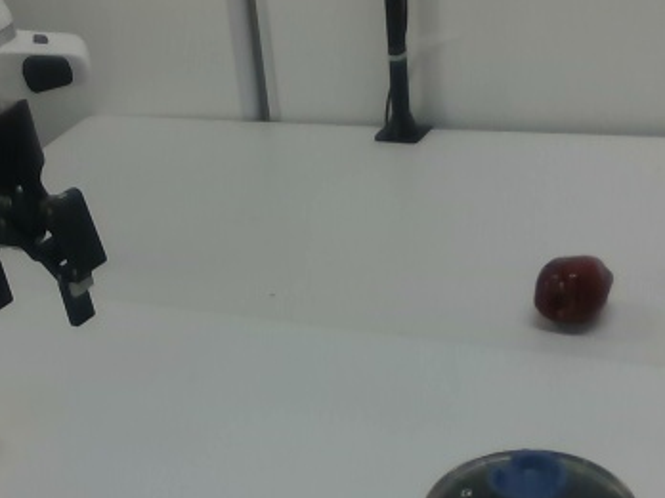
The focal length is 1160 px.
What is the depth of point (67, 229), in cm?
81.3
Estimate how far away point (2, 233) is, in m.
0.858
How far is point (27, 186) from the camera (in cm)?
82.1
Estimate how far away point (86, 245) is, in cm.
83.7
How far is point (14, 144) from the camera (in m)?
0.807
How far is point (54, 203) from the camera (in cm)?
80.6
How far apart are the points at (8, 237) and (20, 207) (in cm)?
3.6
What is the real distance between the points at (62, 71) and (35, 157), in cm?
6.9
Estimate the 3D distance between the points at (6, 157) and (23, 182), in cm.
2.2
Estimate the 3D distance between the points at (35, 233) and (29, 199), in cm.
2.9
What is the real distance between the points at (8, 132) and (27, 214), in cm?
6.0
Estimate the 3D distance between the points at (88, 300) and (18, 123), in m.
0.138
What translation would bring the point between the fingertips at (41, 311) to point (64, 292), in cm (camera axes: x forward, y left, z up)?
-4.9, -2.5, 1.1
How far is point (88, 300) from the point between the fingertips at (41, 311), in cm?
5.9
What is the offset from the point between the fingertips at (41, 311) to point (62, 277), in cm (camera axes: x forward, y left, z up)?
-6.0, -2.5, 2.2
